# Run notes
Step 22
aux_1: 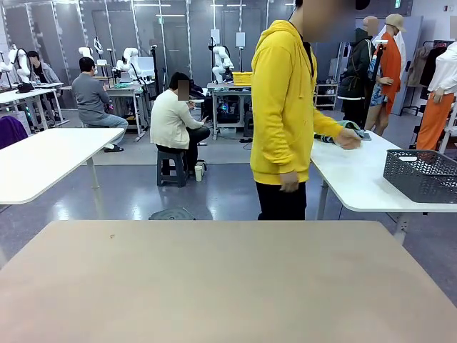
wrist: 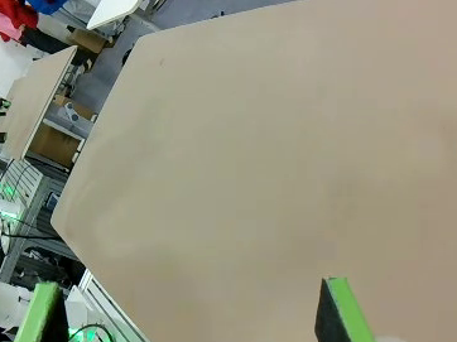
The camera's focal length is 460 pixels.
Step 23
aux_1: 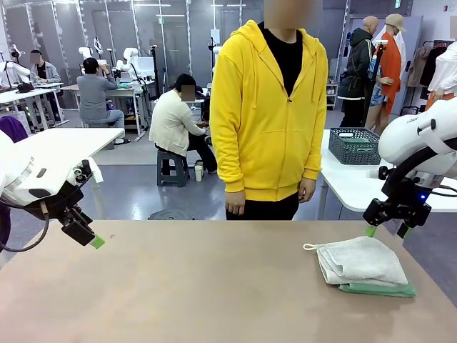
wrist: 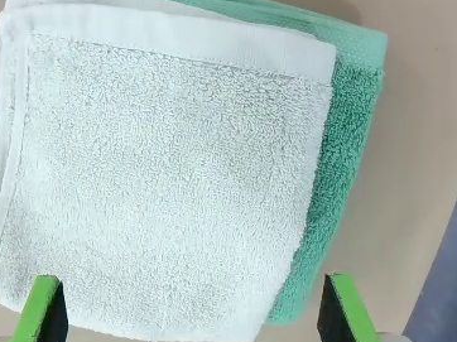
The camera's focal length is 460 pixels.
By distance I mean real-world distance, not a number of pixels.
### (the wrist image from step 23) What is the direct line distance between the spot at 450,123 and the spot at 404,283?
11.0 cm

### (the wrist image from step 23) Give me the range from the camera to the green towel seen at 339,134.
22.6 cm

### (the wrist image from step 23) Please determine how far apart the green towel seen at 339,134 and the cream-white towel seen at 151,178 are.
9.6 cm

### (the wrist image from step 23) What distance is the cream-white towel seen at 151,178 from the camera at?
21.0 cm

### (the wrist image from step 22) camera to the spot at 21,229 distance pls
198.4 cm

